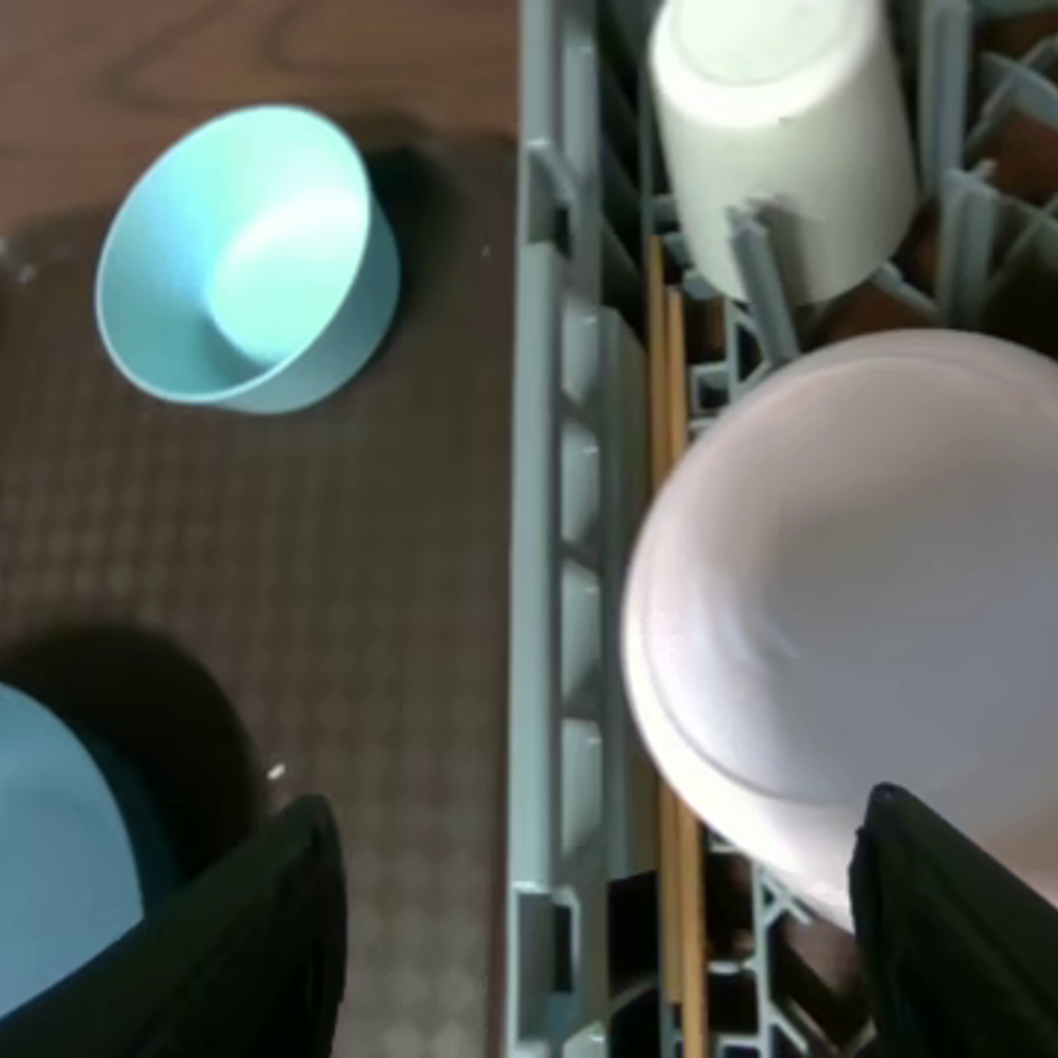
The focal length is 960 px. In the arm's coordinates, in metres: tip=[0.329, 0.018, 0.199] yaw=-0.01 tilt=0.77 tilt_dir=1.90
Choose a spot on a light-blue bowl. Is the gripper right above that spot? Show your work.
Light-blue bowl: pixel (248, 280)
Where the gripper would land: (796, 828)
Error right in the picture ≈ -0.214 m
Error up in the picture ≈ 0.217 m
Picture right, in the arm's axes = (cos(yaw), sin(yaw)) = (cos(-0.01), sin(-0.01)) = (1.000, -0.010)
Picture up, in the arm's axes = (-sin(yaw), cos(yaw)) = (0.010, 1.000)
Move = error right × picture right + error up × picture up = -0.214 × (1.000, -0.010) + 0.217 × (0.010, 1.000) = (-0.212, 0.219) m
Goal = tip + move = (0.329, 0.018) + (-0.212, 0.219) = (0.117, 0.237) m
Distance to move = √((-0.212)² + 0.219²) = 0.305 m
Lined up (within 0.02 m)? 0.305 ≥ 0.02, so no
